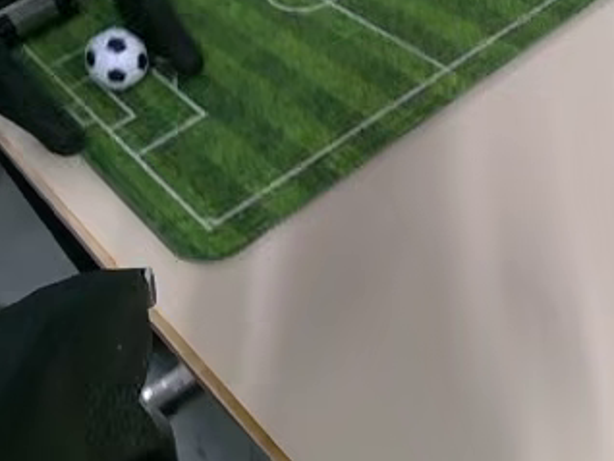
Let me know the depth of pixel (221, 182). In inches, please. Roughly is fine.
10 in
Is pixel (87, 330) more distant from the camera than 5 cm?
yes
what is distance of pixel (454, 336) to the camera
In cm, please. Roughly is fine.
20 cm
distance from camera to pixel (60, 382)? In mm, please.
76 mm
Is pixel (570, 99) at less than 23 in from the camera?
yes
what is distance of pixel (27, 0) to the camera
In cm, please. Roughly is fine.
32 cm
